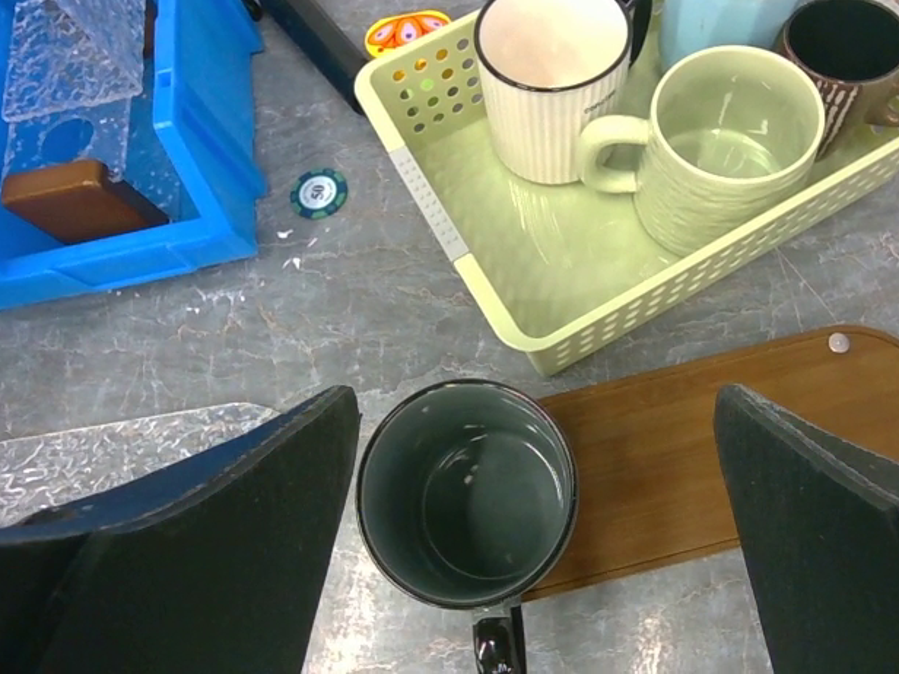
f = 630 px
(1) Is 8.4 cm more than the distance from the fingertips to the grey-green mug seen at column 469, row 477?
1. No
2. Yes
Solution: 1. No
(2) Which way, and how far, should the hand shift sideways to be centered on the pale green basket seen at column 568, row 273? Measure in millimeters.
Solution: right by 19 mm
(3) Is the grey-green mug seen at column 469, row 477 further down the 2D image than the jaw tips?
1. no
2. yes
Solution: 2. yes
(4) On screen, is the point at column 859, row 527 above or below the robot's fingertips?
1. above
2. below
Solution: 2. below
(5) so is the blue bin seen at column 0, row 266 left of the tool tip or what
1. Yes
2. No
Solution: 1. Yes
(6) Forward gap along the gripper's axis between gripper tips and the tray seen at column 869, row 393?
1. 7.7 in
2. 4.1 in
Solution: 2. 4.1 in
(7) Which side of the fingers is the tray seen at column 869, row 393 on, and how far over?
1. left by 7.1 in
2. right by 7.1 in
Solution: 2. right by 7.1 in
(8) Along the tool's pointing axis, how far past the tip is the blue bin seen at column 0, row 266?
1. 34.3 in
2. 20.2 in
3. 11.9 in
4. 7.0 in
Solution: 4. 7.0 in
